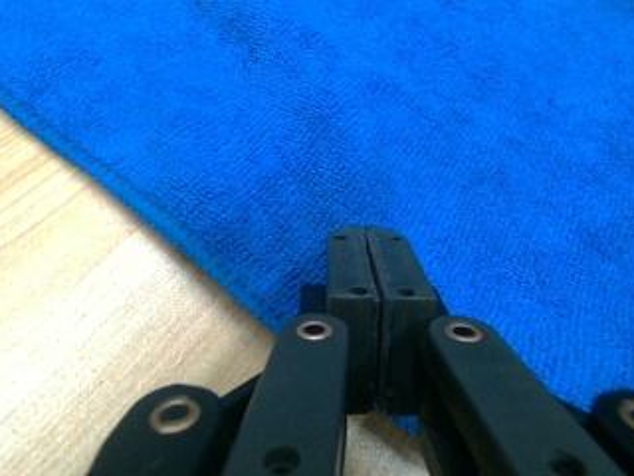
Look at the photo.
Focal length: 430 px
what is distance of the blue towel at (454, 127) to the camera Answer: That's 7.0 in.
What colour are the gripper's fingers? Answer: The gripper's fingers are black.
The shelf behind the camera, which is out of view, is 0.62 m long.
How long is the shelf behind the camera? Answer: The shelf is 0.62 m long.
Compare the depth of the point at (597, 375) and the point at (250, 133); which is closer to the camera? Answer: Should be the point at (597, 375).
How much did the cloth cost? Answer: Can't tell from the photo.
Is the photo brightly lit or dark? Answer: The photo is brightly lit.
